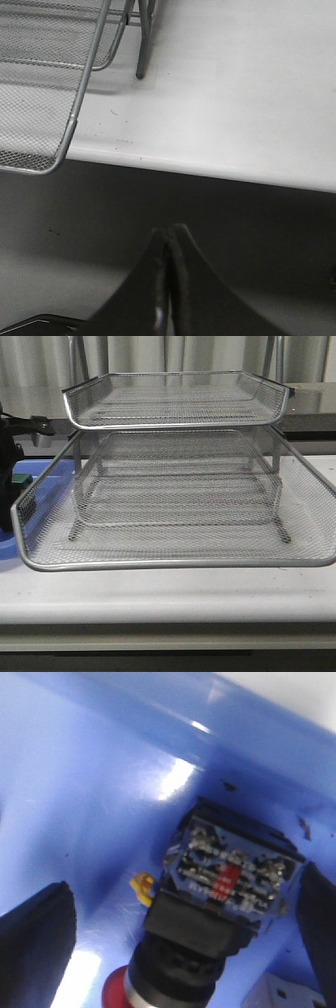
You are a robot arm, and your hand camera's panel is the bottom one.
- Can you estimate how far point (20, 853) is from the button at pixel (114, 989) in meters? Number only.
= 0.059
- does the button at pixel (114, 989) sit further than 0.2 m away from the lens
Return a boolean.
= false
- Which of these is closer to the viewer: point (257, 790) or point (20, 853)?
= point (257, 790)
